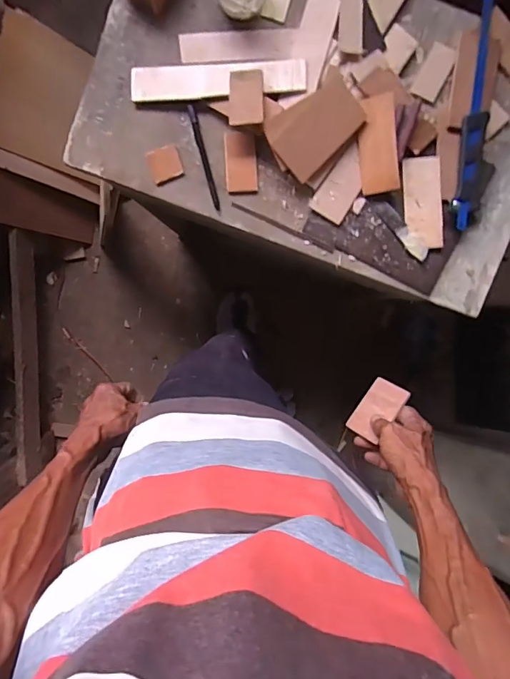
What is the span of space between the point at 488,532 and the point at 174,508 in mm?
753

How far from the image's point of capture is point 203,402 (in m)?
0.454

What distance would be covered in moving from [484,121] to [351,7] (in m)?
0.209

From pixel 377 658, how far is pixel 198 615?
8.3cm

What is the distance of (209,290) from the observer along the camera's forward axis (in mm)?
1157

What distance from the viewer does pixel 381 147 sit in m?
0.559

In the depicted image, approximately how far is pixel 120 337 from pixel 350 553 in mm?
1012

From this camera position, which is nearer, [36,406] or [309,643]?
[309,643]

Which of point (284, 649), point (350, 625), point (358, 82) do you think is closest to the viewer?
point (284, 649)

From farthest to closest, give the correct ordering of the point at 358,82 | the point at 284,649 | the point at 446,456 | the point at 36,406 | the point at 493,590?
1. the point at 36,406
2. the point at 446,456
3. the point at 358,82
4. the point at 493,590
5. the point at 284,649

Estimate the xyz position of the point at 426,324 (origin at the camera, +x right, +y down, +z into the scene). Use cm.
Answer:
(39.3, -3.4, 106.3)

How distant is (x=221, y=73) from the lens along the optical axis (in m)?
0.557

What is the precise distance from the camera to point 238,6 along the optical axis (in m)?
0.537

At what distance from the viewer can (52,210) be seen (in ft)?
3.377

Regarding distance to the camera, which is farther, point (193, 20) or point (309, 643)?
point (193, 20)

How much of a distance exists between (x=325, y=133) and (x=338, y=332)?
2.040ft

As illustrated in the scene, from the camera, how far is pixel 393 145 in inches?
21.83

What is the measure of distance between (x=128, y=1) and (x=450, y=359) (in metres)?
0.922

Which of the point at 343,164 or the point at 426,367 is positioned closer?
the point at 343,164

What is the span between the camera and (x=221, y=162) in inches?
23.05

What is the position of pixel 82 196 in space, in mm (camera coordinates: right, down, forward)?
(-391, -324, 1048)

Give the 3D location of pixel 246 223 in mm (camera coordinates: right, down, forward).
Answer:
(-12, -150, 598)

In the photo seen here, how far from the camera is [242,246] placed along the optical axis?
1.106m
